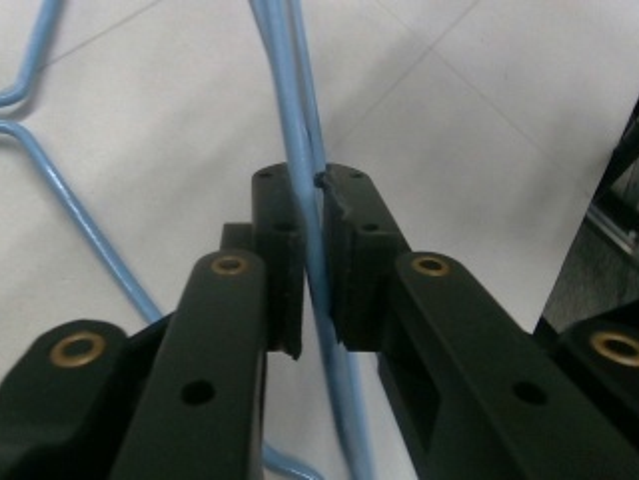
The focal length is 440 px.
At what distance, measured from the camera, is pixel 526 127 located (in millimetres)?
224

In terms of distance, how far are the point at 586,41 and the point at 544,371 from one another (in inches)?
10.95

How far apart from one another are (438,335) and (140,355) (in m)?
0.045

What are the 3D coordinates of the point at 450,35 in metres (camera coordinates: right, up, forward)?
(0.066, 0.104, 0.227)

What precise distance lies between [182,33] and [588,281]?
1178 millimetres

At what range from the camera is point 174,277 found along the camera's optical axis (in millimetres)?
135

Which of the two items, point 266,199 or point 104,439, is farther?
point 266,199

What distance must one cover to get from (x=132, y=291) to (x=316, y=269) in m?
0.061

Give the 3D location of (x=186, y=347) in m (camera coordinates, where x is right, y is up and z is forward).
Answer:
(-0.018, -0.015, 0.059)

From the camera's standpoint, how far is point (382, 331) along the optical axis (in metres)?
0.090

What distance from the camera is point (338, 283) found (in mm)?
95

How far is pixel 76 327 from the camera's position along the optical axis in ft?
0.206

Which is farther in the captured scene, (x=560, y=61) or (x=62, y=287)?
(x=560, y=61)

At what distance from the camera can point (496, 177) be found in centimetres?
20.5

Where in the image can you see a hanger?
(306,121)

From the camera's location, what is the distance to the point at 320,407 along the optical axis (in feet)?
0.456

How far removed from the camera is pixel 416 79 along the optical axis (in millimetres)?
207

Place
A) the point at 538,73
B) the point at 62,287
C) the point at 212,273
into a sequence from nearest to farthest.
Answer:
the point at 212,273 < the point at 62,287 < the point at 538,73
